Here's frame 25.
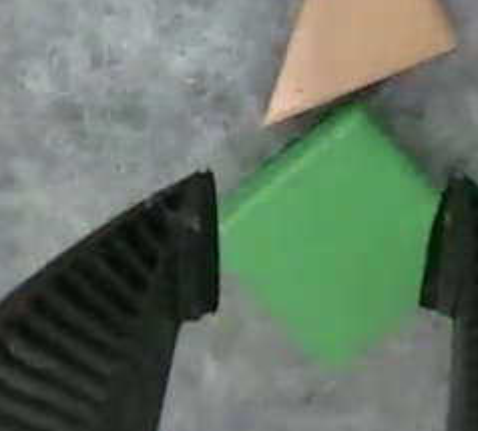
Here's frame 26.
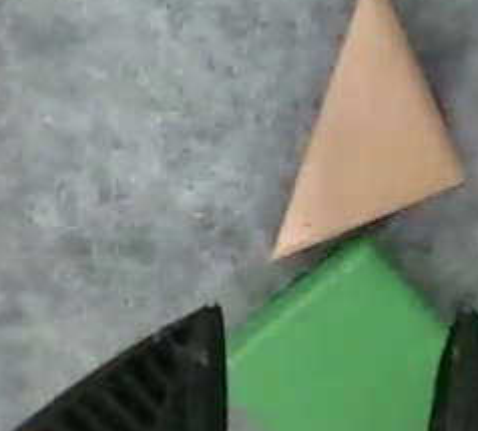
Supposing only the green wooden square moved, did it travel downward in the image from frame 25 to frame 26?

yes

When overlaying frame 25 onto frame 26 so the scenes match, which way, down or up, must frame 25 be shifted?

down

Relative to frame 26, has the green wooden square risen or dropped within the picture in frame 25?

risen

